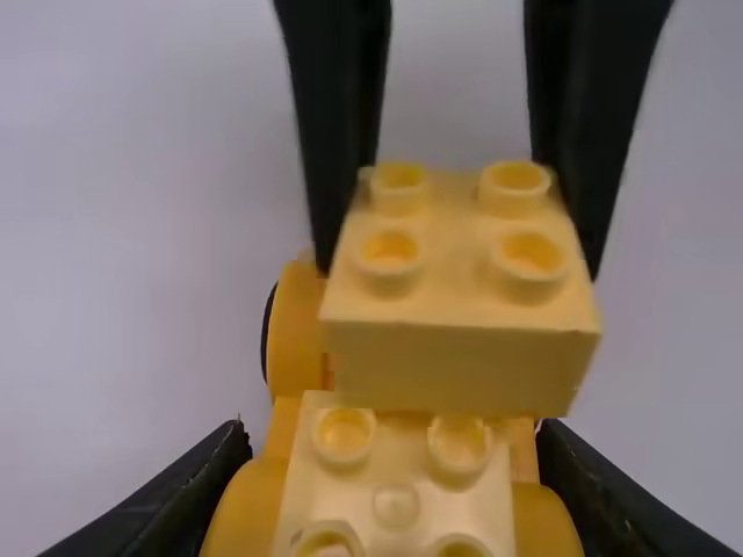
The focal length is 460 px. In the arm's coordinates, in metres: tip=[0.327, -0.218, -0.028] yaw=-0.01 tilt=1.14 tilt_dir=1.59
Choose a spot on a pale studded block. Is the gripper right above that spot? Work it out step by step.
Pale studded block: at (395, 505)
Where the gripper would land: (383, 447)
Error right in the image ≈ 0.003 m
Error up in the image ≈ -0.017 m
Image right, in the arm's axes = (cos(yaw), sin(yaw)) = (cos(-0.01), sin(-0.01)) = (1.000, -0.010)
Image up, in the arm's axes = (-sin(yaw), cos(yaw)) = (0.010, 1.000)
Move = error right * image right + error up * image up = 0.003 * (1.000, -0.010) + (-0.017) * (0.010, 1.000) = (0.003, -0.017) m
Goal = tip + move = (0.327, -0.218) + (0.003, -0.017) = (0.330, -0.235) m
Distance to move = sqrt(0.003^2 + (-0.017)^2) = 0.017 m
Lined up (within 0.02 m)? 0.017 < 0.02, so yes
